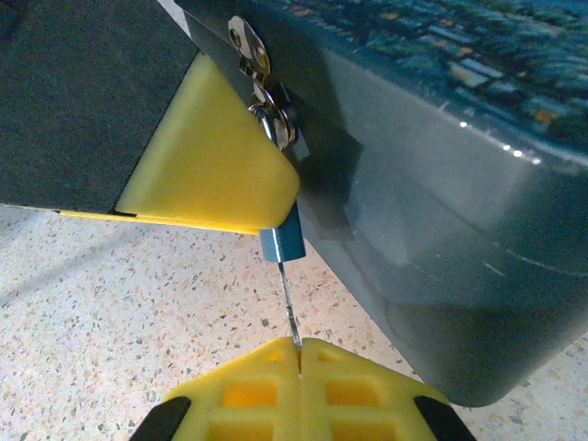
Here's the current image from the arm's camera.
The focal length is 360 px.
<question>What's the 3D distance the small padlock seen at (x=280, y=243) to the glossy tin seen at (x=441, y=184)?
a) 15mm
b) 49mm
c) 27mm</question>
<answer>b</answer>
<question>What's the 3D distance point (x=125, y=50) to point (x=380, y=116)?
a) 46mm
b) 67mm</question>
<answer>a</answer>
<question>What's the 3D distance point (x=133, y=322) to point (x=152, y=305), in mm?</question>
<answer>13mm</answer>
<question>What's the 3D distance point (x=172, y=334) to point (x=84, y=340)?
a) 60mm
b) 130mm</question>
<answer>a</answer>
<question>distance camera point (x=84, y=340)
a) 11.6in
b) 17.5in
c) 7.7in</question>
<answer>c</answer>
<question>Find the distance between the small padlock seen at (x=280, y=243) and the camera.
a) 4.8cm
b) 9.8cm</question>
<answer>b</answer>
